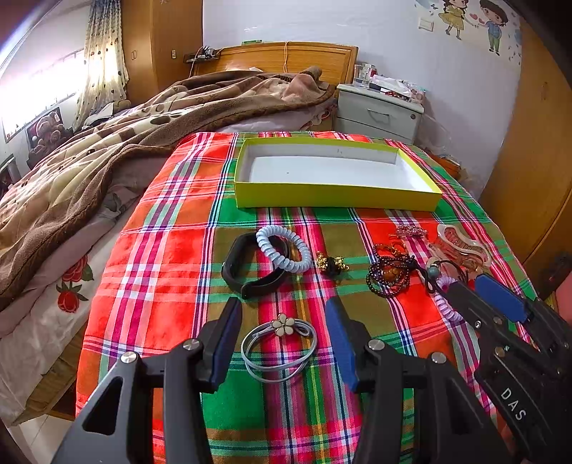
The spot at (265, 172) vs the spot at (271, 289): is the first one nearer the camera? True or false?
False
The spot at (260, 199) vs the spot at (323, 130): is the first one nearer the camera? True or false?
True
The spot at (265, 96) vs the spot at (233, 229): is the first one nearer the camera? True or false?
False
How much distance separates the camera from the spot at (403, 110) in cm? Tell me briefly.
Close to 70.1 cm.
